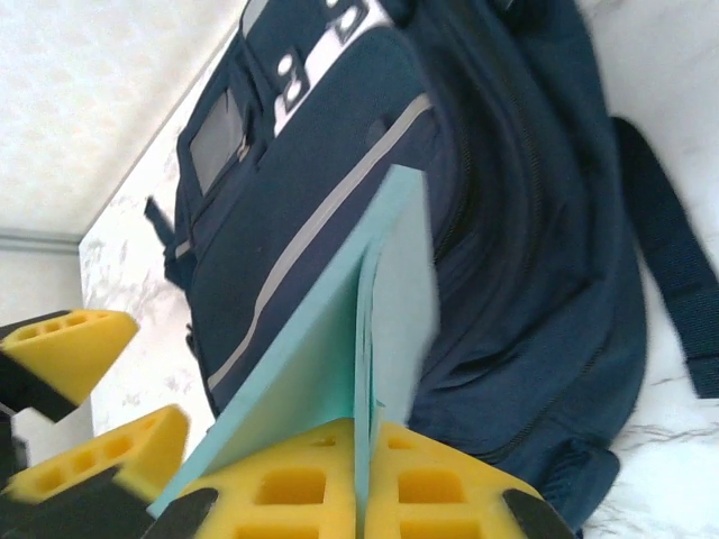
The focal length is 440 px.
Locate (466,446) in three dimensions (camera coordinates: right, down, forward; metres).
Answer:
(0.047, 0.079, 0.195)

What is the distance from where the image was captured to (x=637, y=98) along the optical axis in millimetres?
223

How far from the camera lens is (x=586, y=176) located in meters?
0.16

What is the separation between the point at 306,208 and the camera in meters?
0.23

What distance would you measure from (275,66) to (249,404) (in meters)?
0.29

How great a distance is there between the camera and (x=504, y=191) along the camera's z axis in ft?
0.52

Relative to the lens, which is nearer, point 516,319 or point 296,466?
point 296,466

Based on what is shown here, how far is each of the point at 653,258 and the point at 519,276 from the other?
0.10 meters

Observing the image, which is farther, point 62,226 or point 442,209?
point 62,226

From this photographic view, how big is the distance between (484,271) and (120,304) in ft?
2.19

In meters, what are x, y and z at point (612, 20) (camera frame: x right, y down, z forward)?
(0.134, -0.133, 0.232)

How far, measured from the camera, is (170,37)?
0.49m

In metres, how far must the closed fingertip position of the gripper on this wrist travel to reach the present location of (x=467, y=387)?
0.10

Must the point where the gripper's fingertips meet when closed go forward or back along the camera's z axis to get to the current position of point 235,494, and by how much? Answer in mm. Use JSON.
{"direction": "back", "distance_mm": 31}

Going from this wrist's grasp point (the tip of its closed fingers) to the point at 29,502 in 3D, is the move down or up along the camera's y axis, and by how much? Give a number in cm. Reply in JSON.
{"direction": "down", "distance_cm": 4.8}

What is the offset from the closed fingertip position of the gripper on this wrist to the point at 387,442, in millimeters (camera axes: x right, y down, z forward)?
(4, -4, -14)

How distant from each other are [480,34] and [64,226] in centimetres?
82.0

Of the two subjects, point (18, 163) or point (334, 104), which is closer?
point (334, 104)

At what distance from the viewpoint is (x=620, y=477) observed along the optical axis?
0.722 ft

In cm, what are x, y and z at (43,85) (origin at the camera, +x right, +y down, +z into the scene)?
(-36.7, -21.2, 50.1)

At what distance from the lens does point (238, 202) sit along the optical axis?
28.2 cm

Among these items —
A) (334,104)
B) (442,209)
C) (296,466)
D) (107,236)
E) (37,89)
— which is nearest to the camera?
(296,466)

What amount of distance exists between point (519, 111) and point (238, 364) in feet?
0.66

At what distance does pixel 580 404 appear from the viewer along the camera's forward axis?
0.614 feet

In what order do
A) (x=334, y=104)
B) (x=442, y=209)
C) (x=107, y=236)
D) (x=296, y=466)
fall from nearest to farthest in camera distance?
(x=296, y=466) < (x=442, y=209) < (x=334, y=104) < (x=107, y=236)

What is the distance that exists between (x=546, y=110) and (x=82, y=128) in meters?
0.61

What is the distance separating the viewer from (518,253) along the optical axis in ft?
0.50
